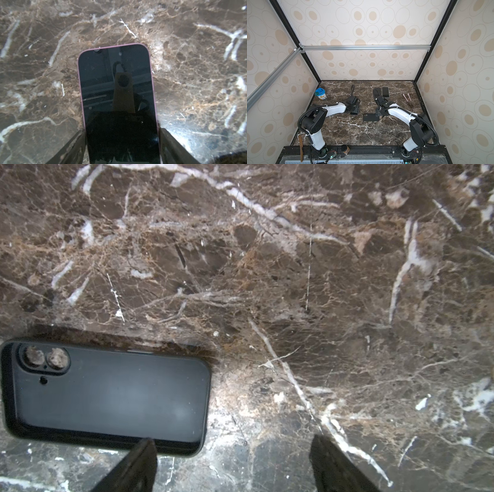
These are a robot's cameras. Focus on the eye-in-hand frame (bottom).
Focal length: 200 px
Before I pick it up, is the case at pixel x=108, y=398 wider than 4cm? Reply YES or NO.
YES.
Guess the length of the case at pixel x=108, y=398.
My estimate is 15.4cm.
